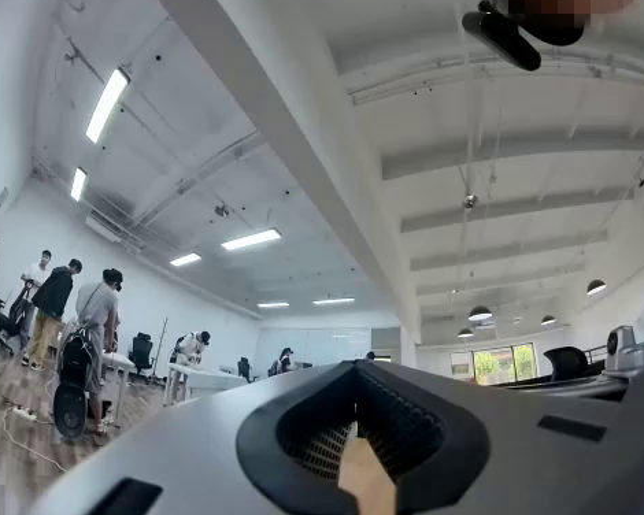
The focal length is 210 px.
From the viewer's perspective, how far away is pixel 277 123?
98.5cm

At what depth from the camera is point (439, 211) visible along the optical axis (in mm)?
3464

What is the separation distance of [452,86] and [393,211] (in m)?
2.22

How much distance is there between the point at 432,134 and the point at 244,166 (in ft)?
8.92

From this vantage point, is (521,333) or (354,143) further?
(521,333)

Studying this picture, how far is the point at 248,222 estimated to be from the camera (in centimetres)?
430.7

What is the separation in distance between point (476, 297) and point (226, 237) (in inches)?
293.32

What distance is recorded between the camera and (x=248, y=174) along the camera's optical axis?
3176mm

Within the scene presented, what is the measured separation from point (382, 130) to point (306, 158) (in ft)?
5.85

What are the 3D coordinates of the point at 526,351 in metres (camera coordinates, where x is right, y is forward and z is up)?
(6.513, 4.397, -3.097)

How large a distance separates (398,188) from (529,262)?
15.158 feet

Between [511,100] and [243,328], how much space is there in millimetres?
8587

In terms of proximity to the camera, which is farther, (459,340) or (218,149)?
(459,340)

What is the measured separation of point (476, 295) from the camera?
5.38 metres

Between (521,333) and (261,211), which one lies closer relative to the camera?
(261,211)

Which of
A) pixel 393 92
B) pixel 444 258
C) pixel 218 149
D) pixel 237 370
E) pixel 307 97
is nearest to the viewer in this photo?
pixel 307 97

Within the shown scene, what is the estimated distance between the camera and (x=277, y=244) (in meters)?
4.94

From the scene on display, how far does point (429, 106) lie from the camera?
6.242 feet

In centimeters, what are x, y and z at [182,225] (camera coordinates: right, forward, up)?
(-329.8, 454.7, 75.7)

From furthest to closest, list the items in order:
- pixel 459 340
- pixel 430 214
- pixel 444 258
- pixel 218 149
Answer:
1. pixel 459 340
2. pixel 444 258
3. pixel 430 214
4. pixel 218 149

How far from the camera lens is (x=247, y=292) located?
23.031 ft

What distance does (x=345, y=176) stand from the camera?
5.003 feet

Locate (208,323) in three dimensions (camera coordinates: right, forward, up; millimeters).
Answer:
(-3599, 6121, -2052)
